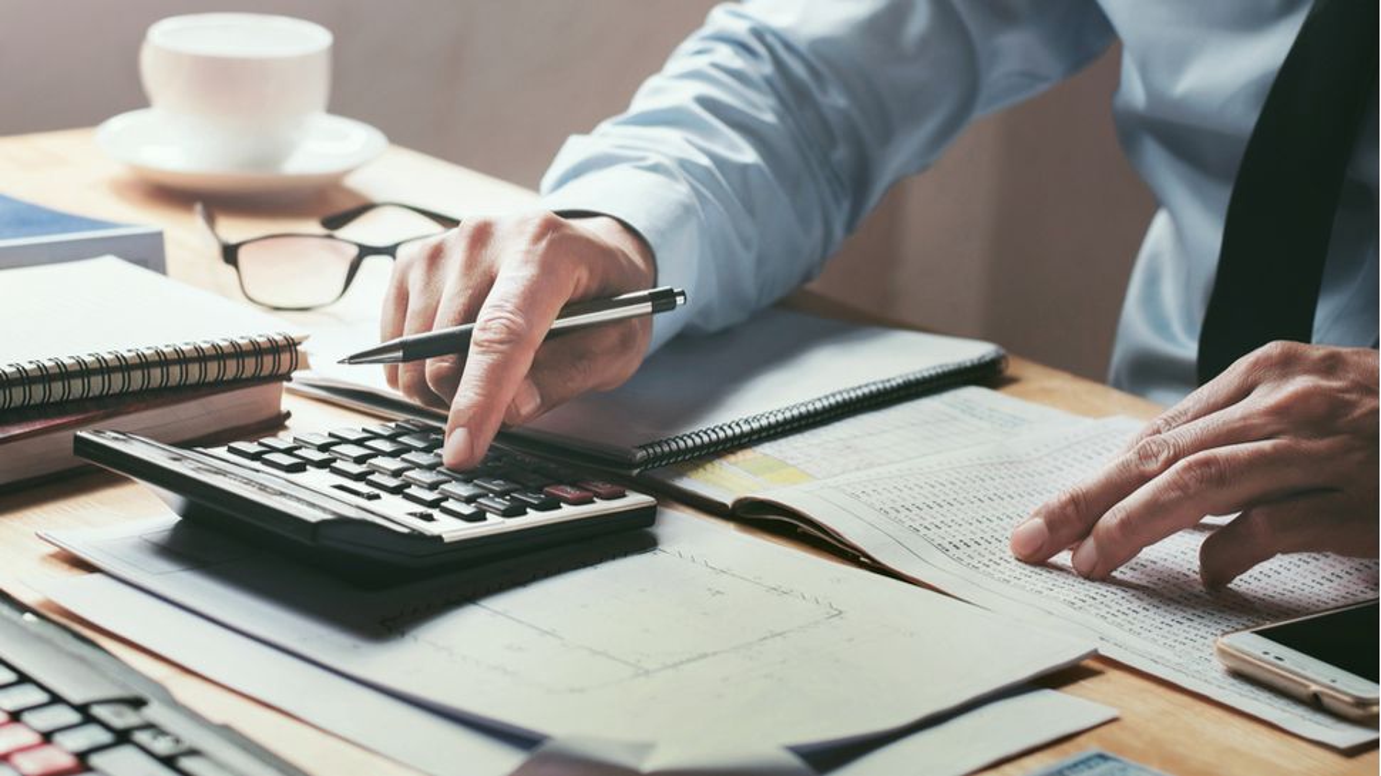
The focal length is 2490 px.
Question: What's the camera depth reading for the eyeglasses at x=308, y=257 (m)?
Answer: 1.19 m.

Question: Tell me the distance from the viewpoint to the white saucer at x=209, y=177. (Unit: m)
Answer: 1.29 m.

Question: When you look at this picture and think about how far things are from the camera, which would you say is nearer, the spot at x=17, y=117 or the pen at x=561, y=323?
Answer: The pen at x=561, y=323.

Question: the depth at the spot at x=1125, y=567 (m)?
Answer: 0.88 m.

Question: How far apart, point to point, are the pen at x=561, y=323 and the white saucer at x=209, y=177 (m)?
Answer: 0.38 m.

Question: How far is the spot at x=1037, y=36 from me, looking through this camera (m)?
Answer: 1.32 m.

